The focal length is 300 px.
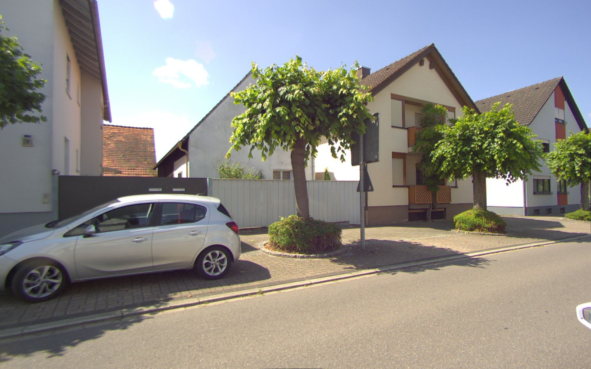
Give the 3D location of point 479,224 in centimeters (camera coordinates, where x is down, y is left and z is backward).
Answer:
(145, -731, -1217)

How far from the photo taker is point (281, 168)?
15013 millimetres

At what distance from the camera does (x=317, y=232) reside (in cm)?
777

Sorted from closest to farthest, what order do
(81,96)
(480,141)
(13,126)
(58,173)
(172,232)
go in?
(172,232)
(13,126)
(58,173)
(480,141)
(81,96)

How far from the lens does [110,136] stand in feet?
92.8

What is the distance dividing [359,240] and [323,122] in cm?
322

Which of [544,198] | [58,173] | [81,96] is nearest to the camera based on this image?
[58,173]

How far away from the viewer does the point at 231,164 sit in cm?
1164

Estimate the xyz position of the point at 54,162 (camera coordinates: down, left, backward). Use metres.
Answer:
(-0.68, 7.26, -9.04)

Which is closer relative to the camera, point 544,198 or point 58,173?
point 58,173

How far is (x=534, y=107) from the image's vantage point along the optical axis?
21651 mm

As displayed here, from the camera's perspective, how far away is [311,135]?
304 inches

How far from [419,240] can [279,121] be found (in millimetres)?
5763

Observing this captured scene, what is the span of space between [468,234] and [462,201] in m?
7.55

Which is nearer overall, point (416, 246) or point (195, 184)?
point (416, 246)

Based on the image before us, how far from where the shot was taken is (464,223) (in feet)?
40.5

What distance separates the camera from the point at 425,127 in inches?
565

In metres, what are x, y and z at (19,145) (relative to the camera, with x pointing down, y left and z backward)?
(-1.02, 7.22, -7.86)

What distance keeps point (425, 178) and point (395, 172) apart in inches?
62.3

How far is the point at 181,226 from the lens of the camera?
17.2 ft

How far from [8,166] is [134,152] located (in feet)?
72.0

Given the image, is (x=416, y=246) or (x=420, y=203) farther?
(x=420, y=203)

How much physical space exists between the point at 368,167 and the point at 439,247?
6.04 meters
